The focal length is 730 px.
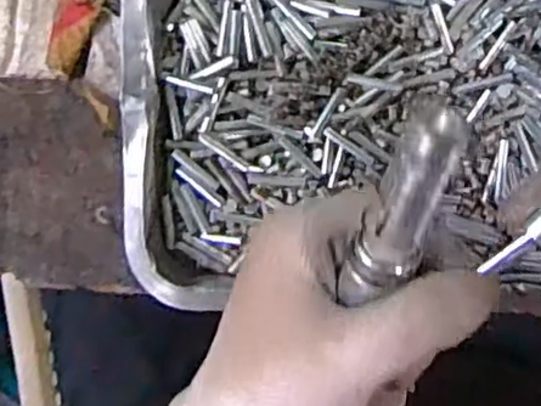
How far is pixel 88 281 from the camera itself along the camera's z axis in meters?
0.408

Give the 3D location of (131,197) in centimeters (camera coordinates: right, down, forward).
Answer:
(-6.2, -0.4, 36.6)

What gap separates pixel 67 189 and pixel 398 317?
22.5cm

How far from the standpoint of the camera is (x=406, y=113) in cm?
35.7

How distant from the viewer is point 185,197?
0.377 metres

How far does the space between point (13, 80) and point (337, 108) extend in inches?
6.43

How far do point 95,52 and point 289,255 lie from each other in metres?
0.185

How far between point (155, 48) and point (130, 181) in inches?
2.53

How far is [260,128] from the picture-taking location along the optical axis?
0.364 meters

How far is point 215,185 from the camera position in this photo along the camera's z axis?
1.227 feet

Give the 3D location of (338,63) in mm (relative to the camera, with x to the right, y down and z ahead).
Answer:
(34, -68, 351)

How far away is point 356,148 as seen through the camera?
364mm

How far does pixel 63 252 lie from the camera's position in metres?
0.408

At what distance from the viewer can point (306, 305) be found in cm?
25.0

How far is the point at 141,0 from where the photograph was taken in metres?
0.344

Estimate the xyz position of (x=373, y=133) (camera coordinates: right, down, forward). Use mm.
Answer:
(53, -35, 361)
